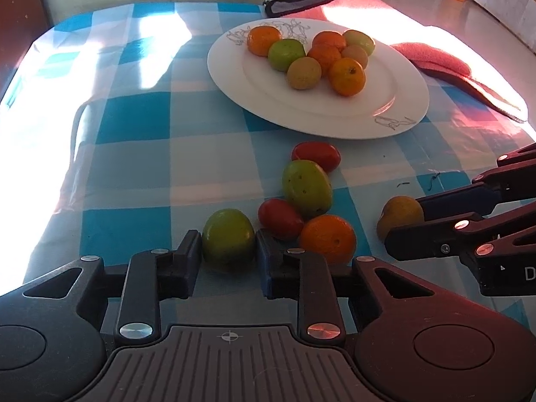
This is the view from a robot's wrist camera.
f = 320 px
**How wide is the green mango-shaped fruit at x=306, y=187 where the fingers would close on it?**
3.5 centimeters

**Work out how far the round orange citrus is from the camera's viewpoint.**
15.1 centimeters

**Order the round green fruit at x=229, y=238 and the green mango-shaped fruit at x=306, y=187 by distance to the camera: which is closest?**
the round green fruit

